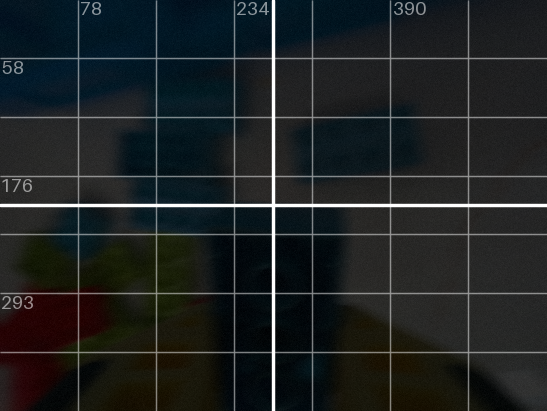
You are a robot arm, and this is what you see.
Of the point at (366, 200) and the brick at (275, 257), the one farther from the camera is the point at (366, 200).
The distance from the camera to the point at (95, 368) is 0.061m.
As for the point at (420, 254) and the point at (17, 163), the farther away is the point at (17, 163).
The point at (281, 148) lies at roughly 0.206m from the camera.
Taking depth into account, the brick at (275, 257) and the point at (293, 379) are 0.035m apart.
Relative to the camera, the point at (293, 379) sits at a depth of 0.088m.
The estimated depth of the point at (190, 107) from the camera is 0.204m.
